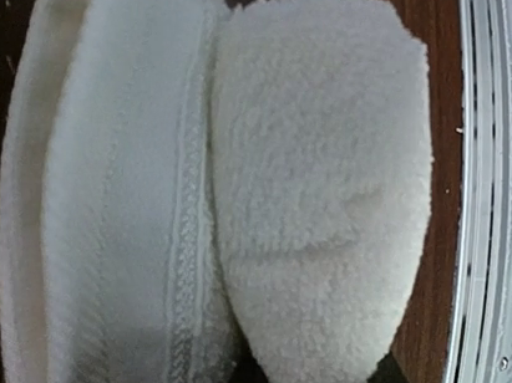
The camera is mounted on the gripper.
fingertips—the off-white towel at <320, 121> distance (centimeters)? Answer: Roughly 5.9 centimeters
